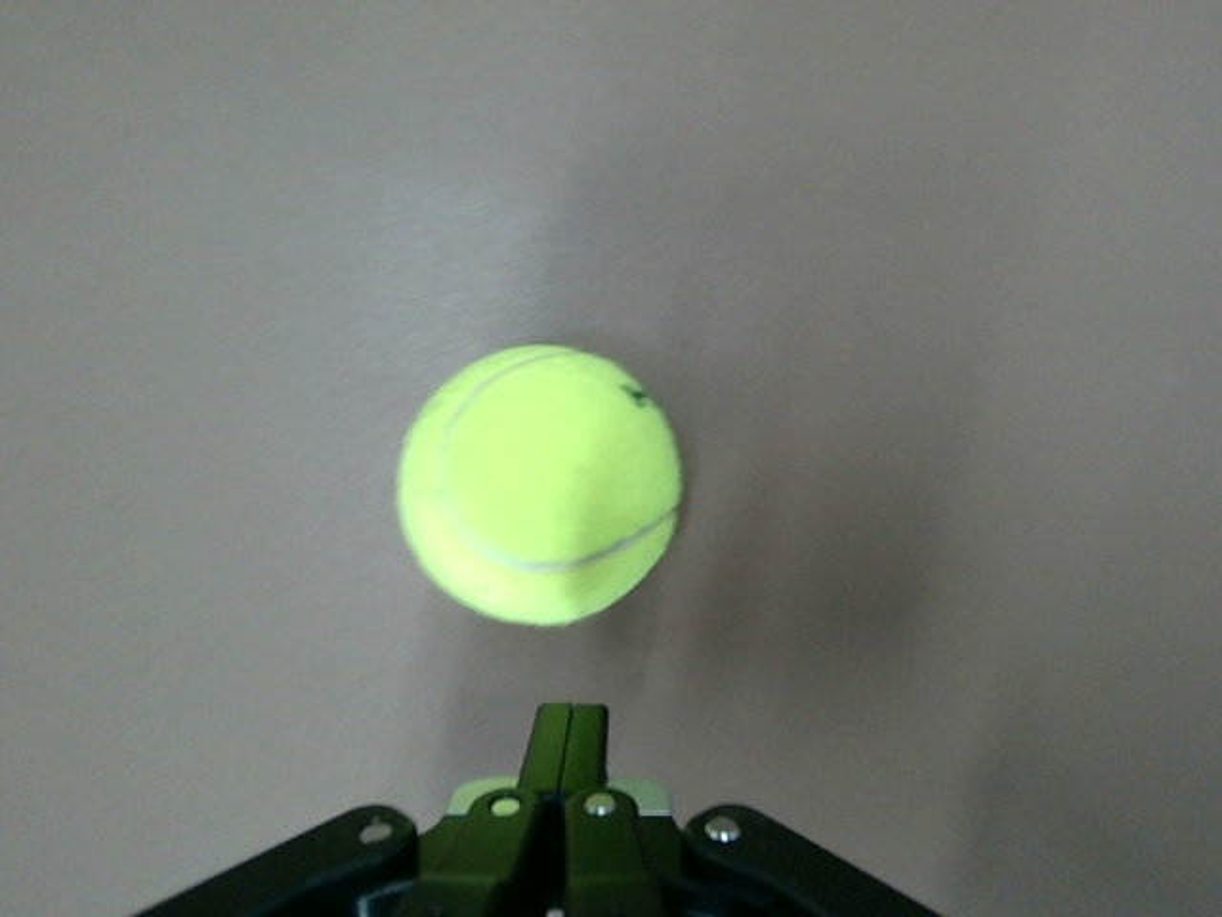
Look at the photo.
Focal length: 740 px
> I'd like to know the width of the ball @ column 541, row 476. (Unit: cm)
6
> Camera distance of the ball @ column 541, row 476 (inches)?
6
